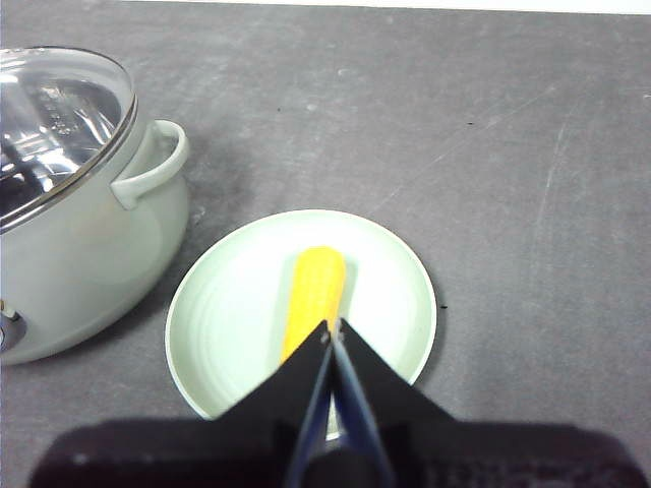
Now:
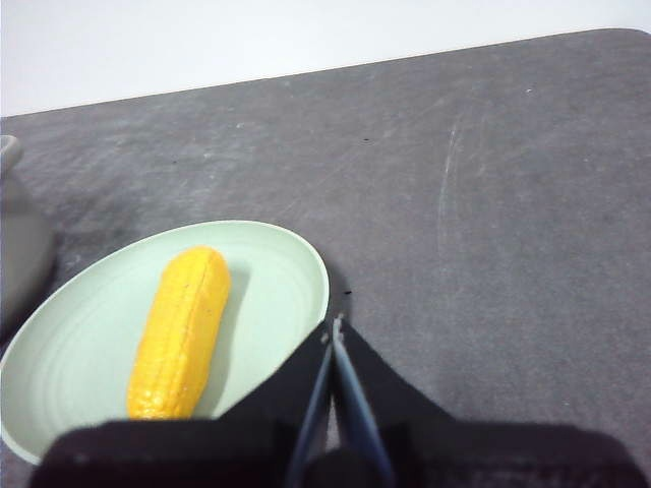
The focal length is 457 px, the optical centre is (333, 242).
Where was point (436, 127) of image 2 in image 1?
[544, 125]
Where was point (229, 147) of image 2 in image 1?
[332, 102]
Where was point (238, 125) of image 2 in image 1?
[340, 72]
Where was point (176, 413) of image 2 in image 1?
hidden
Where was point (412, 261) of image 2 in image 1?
[504, 287]
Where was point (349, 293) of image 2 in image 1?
[445, 308]
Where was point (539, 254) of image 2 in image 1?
[620, 307]
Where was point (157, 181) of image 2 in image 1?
[263, 131]
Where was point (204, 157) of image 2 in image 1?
[308, 109]
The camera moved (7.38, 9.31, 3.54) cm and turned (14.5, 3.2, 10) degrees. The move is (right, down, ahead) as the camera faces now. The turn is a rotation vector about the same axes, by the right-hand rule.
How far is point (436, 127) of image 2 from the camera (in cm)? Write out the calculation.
Match in image 1: (544, 125)
Lens distortion: small
Without the rotation = (544, 125) rotated by (-14.5, -3.2, -10) degrees = (494, 214)
Shift in y = 214 - 127 = 87 px
Pixels from centre = 214 - 242 = -28 px
Depth = (focal length * move down - pixels from centre * move ahead) / shift = (457 * 9.31 - (-28) * 3.54) / 87 = (4254.67 - (-99.12)) / 87 = 4353.79 / 87 = 50.0 cm
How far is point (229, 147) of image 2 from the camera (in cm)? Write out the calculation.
Match in image 1: (332, 102)
Lens distortion: small
Without the rotation = (332, 102) rotated by (-14.5, -3.2, -10) degrees = (294, 225)
Shift in y = 225 - 147 = 78 px
Pixels from centre = 225 - 242 = -17 px
Depth = (focal length * move down - pixels from centre * move ahead) / shift = (457 * 9.31 - (-17) * 3.54) / 78 = (4254.67 - (-60.18)) / 78 = 4314.85 / 78 = 55.3 cm
